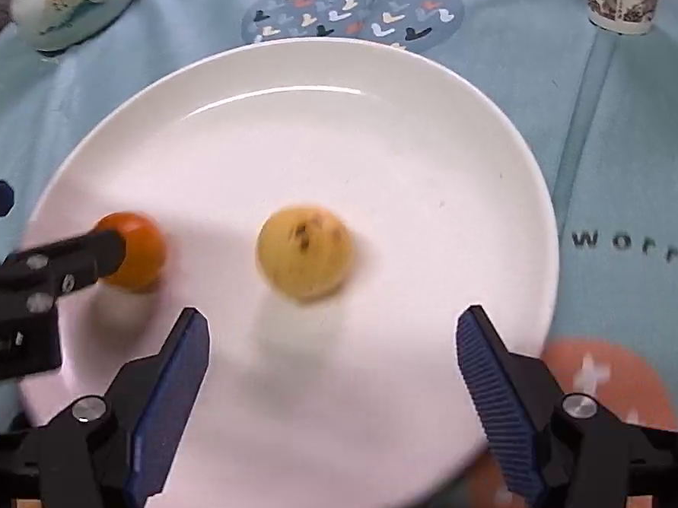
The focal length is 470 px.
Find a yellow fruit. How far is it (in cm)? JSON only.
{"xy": [304, 252], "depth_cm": 18.1}
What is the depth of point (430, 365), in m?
0.171
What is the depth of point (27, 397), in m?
0.155
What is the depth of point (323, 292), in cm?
19.8
